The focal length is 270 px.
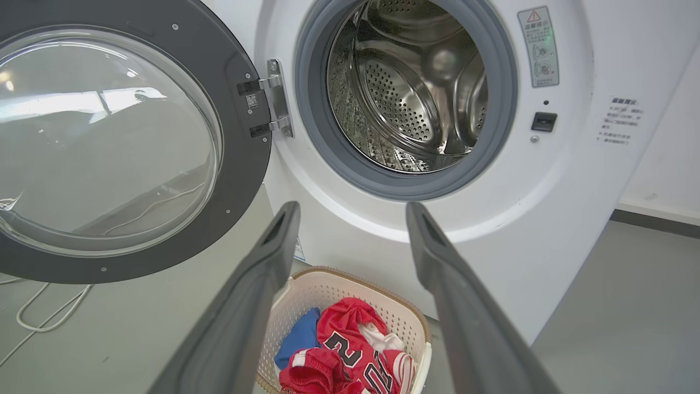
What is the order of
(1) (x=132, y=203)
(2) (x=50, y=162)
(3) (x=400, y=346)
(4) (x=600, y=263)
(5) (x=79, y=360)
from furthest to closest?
(4) (x=600, y=263) > (5) (x=79, y=360) > (3) (x=400, y=346) > (1) (x=132, y=203) > (2) (x=50, y=162)

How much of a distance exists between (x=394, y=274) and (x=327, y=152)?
29.2cm

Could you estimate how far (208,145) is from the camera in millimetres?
431

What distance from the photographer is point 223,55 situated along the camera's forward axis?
0.400 m

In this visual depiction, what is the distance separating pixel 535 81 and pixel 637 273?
745mm

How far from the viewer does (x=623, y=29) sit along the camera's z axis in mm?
224

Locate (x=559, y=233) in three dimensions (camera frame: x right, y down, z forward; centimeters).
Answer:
(28.2, 5.2, 35.0)

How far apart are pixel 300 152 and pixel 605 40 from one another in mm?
462

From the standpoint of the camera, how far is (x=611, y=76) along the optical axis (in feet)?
0.805

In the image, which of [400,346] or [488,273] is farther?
[400,346]

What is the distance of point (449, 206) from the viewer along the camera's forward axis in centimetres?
43.7

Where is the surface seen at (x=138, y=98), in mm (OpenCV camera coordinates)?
(-280, -129, 358)

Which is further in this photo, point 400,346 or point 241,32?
point 400,346

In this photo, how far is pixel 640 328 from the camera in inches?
21.78

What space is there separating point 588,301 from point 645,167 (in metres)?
0.428

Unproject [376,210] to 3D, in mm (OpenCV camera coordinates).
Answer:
(58, 31, 522)

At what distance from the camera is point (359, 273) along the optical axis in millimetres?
635

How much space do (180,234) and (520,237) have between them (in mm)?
540

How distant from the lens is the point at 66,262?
1.255 feet

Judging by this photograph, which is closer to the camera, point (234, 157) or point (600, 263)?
point (234, 157)

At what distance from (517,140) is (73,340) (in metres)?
1.056

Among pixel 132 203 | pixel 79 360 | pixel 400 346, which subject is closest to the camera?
pixel 132 203

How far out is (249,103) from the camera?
1.484ft
